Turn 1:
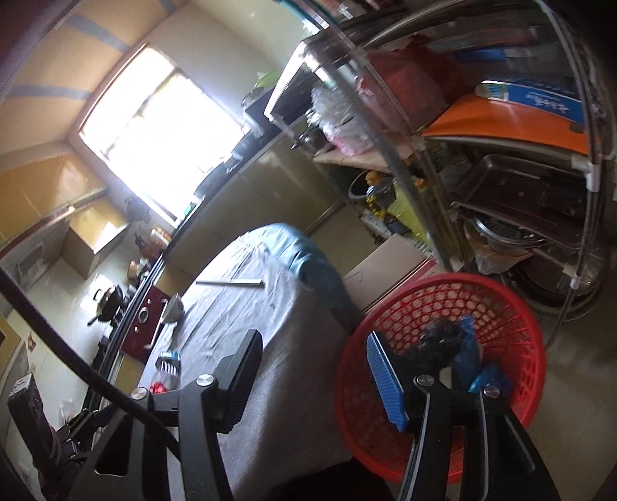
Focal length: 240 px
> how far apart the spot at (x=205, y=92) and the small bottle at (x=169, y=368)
I'd say 2.19 meters.
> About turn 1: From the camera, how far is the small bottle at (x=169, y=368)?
The small bottle at (x=169, y=368) sits about 0.46 meters away.
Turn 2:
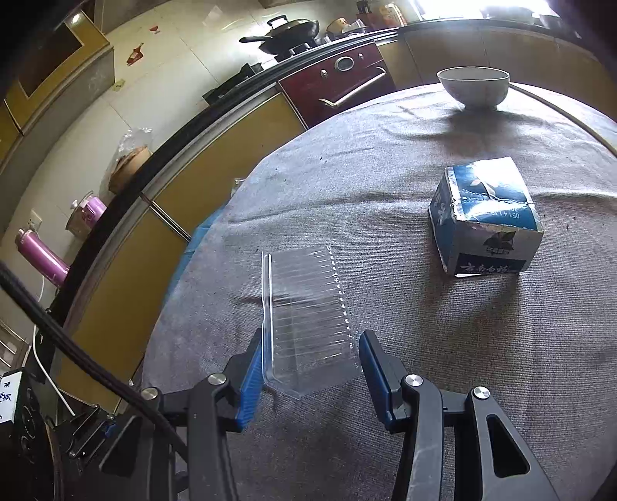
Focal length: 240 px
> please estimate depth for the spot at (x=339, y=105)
Its depth is about 0.56 meters.
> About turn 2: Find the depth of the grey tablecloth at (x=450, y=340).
Roughly 0.11 meters from the viewpoint.
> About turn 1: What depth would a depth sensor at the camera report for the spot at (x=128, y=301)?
That's 1.24 meters.
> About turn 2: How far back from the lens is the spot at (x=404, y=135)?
0.25 meters.
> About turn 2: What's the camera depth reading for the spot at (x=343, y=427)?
About 0.11 meters from the camera.
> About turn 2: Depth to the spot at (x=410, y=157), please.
Its depth is about 0.22 meters.
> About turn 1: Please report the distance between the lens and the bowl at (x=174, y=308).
The depth is 0.68 meters.
